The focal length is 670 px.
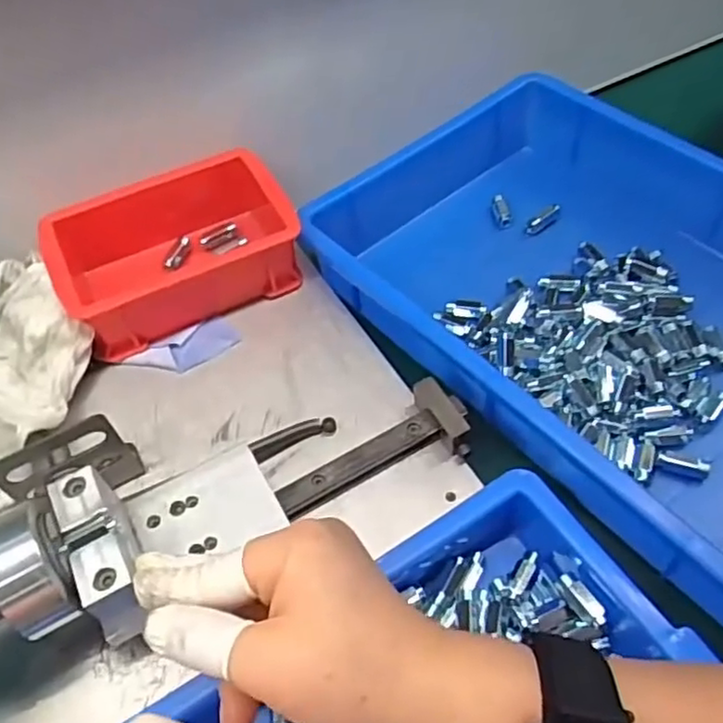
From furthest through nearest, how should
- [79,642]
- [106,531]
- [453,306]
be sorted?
[453,306]
[79,642]
[106,531]

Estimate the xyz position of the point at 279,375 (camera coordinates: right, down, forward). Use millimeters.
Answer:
(-51, 9, 419)

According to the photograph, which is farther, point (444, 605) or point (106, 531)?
point (444, 605)

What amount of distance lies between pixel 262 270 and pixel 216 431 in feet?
0.391

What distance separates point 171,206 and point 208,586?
29.7cm

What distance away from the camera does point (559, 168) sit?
532 mm

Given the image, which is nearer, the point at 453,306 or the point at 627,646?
the point at 627,646

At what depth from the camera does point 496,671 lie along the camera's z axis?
235 mm

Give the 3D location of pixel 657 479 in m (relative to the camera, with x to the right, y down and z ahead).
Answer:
(0.166, 0.066, 0.375)

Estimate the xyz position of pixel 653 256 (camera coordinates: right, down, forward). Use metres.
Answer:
(0.205, -0.074, 0.470)

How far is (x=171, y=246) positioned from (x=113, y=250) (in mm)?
39

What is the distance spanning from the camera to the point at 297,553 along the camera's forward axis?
243mm

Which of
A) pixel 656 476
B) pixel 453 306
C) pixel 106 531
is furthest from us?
pixel 453 306

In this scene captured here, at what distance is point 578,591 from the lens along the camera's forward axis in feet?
1.040

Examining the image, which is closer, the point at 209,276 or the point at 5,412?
the point at 5,412

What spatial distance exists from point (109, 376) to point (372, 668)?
272mm

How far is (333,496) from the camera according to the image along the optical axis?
35.8 cm

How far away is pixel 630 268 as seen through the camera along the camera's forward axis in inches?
17.91

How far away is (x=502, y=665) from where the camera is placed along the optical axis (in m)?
0.239

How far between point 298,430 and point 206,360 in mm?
85

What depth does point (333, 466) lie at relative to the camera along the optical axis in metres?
0.362

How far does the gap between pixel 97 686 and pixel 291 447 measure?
0.150 metres

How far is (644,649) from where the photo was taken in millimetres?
300
